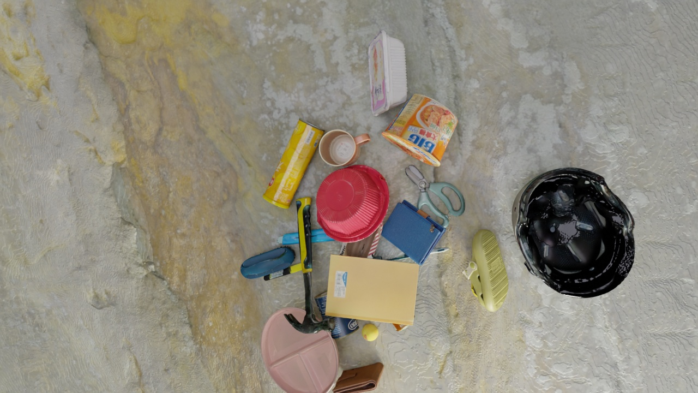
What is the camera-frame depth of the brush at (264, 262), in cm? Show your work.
Edge pixels: (240, 272), (294, 254)
Actual size parallel to the image plane: about 14.0 cm
Apparent size = sqrt((294 - 240)^2 + (272 - 254)^2) = 57 px
Focal length: about 500 px
Depth = focal length * actual size / apparent size = 500 * 14.0 / 57 = 122.8 cm
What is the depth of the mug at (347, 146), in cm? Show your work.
Edge pixels: (319, 140), (370, 140)
Actual size parallel to the image plane: about 11.7 cm
Apparent size = 370 - 319 = 51 px
Depth = focal length * actual size / apparent size = 500 * 11.7 / 51 = 114.7 cm
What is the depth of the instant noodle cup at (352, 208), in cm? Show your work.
Edge pixels: (352, 165), (352, 242)
Actual size parallel to the image plane: about 17.9 cm
Apparent size = 242 - 165 = 77 px
Depth = focal length * actual size / apparent size = 500 * 17.9 / 77 = 116.2 cm
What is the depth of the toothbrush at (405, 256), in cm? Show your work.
Edge pixels: (376, 258), (449, 248)
Actual size parallel to the image plane: about 17.8 cm
Apparent size = sqrt((449 - 376)^2 + (258 - 248)^2) = 74 px
Depth = focal length * actual size / apparent size = 500 * 17.8 / 74 = 120.3 cm
